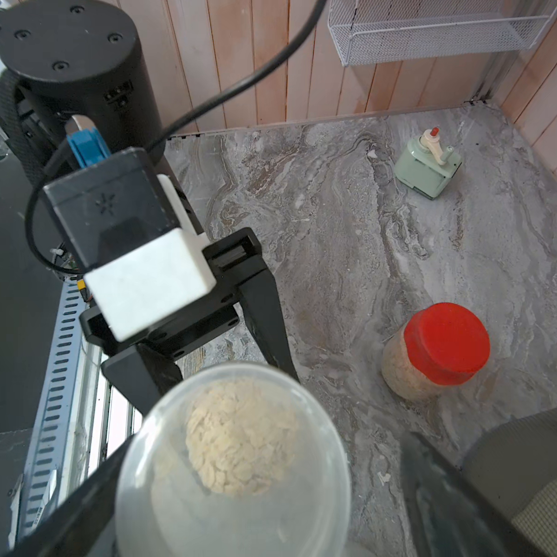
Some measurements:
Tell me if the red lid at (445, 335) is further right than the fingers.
yes
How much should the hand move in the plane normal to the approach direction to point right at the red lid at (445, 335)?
6.1 inches to the right, then 3.5 inches down
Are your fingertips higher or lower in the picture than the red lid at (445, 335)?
lower
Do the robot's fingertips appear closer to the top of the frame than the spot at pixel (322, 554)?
yes
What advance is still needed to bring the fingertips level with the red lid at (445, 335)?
6.9 inches
